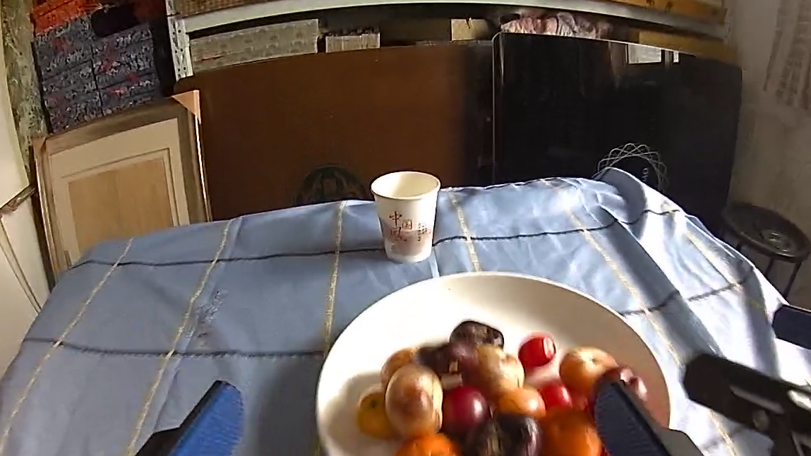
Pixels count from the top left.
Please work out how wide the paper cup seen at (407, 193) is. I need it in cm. about 6cm
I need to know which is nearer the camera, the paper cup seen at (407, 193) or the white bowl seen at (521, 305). the white bowl
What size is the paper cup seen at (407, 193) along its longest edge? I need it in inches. about 4in
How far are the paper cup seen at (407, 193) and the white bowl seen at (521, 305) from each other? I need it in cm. about 18cm
